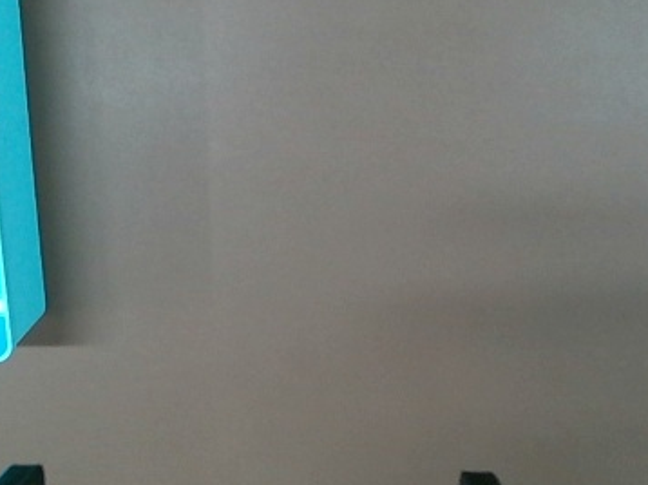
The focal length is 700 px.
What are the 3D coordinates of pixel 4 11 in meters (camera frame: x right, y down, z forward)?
(-0.263, -0.190, 0.566)

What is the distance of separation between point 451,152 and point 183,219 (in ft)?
0.816

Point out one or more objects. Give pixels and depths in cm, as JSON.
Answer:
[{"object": "teal bin", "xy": [11, 167], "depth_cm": 57.1}]

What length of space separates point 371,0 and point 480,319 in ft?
0.993

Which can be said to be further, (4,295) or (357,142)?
(357,142)

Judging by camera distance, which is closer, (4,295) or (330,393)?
(4,295)

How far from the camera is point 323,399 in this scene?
2.197 ft

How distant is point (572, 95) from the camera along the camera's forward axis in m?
0.623

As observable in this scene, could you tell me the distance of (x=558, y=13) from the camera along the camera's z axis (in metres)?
0.610

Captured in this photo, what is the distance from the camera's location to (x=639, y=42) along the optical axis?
61.6cm

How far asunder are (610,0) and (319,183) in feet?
0.968

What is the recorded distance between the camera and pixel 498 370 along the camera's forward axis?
2.187 ft

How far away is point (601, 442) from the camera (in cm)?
68.1

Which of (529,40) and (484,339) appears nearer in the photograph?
(529,40)

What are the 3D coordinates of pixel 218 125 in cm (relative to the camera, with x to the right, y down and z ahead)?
(-9.5, -10.4, 62.3)

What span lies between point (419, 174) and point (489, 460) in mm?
287

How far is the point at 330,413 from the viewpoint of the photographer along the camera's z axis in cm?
67.2

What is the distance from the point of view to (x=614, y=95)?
623mm
